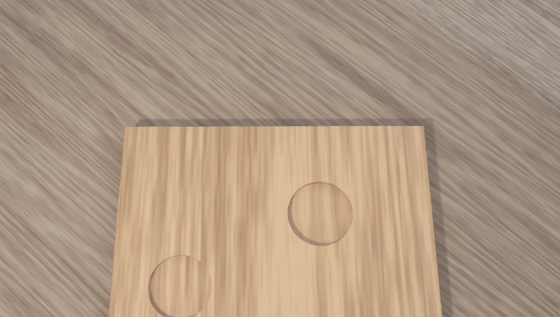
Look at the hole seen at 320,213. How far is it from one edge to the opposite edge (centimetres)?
Approximately 4.5 centimetres.
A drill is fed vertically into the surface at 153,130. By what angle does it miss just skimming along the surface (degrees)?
Approximately 88°.
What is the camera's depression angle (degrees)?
Approximately 72°.
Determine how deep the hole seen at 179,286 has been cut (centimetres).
Approximately 0.3 centimetres.
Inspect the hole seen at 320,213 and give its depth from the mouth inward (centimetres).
Approximately 0.5 centimetres.
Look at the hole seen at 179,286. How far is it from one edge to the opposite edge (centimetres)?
Approximately 4.2 centimetres.
